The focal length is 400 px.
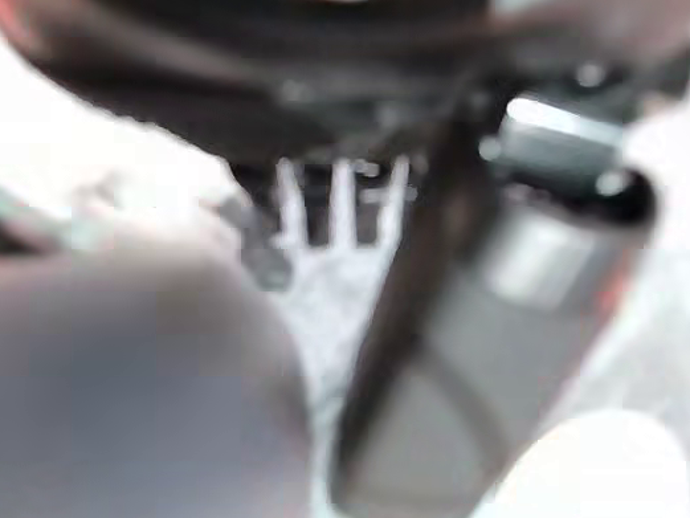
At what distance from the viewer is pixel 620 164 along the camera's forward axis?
0.05 meters

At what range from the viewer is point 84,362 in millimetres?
61

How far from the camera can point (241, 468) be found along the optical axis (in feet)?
0.22

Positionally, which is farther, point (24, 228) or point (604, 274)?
point (24, 228)

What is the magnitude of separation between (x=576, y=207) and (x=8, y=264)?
0.10m

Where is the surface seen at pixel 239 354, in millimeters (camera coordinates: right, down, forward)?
(-21, 19, 80)

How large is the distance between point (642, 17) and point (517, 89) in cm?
1.2

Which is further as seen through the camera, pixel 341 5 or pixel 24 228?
pixel 24 228

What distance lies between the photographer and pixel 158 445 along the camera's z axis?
5.8 centimetres

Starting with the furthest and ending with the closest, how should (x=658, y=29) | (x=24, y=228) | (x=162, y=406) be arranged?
(x=24, y=228) > (x=162, y=406) > (x=658, y=29)

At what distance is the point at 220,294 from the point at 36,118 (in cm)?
66.0

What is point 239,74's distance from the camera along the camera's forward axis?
0.166 feet

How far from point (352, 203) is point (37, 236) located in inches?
3.56

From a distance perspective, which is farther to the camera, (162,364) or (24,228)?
(24,228)

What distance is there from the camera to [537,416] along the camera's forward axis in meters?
0.06

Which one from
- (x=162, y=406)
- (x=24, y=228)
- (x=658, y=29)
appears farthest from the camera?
(x=24, y=228)

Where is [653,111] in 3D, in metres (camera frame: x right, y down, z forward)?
(0.035, -0.017, 0.047)

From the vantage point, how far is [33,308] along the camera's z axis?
66 mm

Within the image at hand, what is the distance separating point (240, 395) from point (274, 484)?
0.058ft

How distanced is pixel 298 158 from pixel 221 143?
1.2cm

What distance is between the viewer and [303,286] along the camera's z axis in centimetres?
55.7

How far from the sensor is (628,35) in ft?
0.14

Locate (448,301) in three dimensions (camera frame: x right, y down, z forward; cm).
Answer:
(1.4, 0.6, 5.3)
